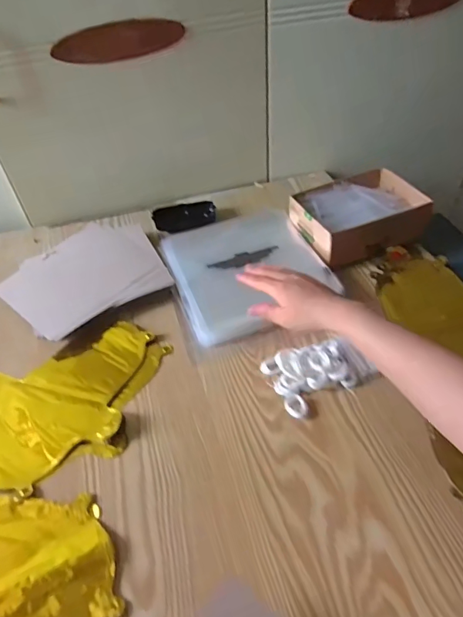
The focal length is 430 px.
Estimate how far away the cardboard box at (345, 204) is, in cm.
69.1
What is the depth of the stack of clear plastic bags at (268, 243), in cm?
67.1
